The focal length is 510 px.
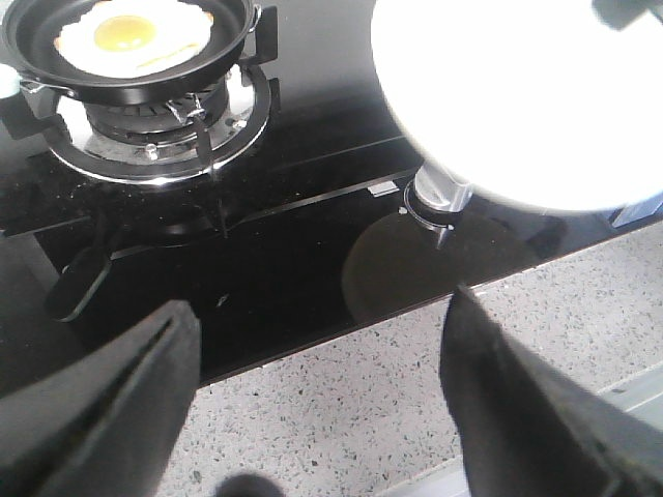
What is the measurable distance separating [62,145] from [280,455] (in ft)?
0.870

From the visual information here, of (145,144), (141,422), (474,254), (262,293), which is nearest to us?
(141,422)

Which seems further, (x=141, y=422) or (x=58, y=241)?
(x=58, y=241)

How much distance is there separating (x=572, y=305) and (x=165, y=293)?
0.831ft

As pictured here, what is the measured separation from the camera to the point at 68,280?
315 mm

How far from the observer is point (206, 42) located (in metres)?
0.362

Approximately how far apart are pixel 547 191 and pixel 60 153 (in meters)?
0.322

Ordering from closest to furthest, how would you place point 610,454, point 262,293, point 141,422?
point 610,454 < point 141,422 < point 262,293

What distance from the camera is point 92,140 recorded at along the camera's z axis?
0.374 meters

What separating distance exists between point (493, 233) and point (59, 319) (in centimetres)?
28.0

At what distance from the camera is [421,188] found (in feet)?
1.152

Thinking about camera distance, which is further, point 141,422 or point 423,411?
point 423,411

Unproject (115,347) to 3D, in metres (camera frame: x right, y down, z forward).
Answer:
(-0.037, 0.021, 0.086)

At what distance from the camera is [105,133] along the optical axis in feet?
1.225

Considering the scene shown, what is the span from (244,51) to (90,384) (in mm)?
394

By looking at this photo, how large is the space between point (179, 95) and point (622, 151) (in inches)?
9.99

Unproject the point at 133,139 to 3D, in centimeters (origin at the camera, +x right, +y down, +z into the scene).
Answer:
(-14.4, -6.3, 37.0)

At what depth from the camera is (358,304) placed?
1.028ft

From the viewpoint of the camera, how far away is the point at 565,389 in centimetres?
7.8

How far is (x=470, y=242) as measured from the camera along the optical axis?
1.139 feet

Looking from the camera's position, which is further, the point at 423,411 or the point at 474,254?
the point at 474,254

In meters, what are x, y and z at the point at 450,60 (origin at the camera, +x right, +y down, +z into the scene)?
(0.064, -0.089, 0.275)

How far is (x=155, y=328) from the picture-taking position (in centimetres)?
9.4
